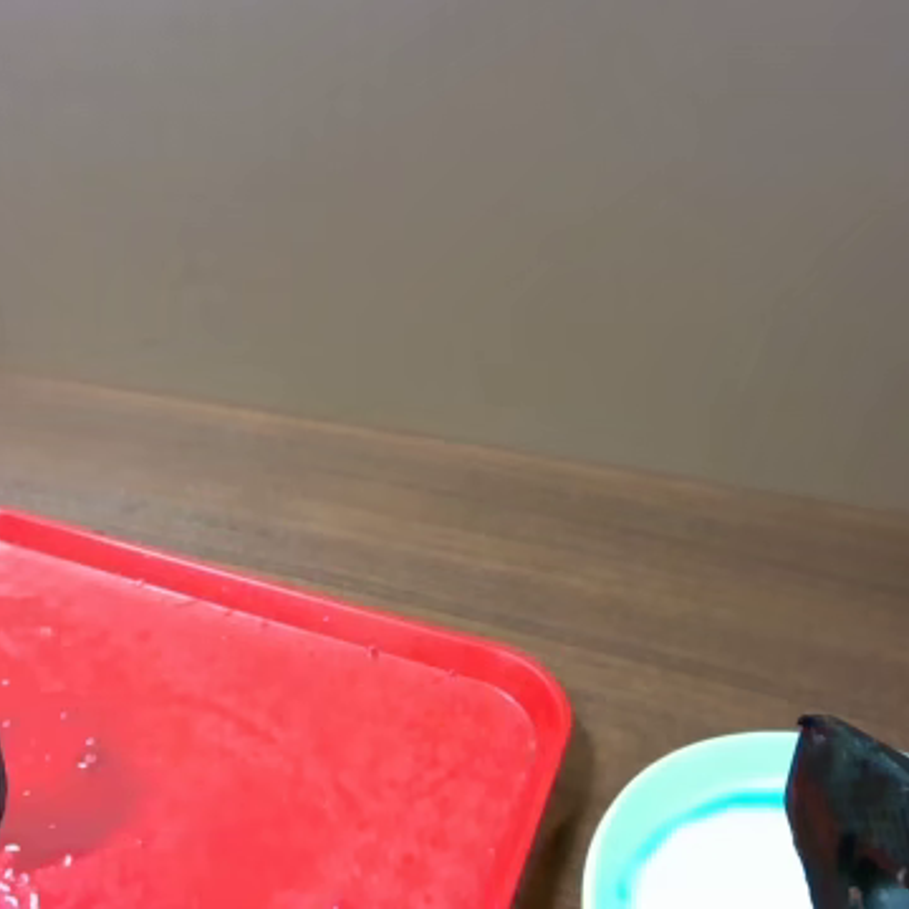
quick one: wrist camera frame, up or down for the fingers to point at the white plate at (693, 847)
(A) up
(B) down
B
Is the white plate further left than the gripper is?
(A) Yes
(B) No
B
Tell me whether the tray at (284, 748) sits left of the fingers.
(A) No
(B) Yes
B
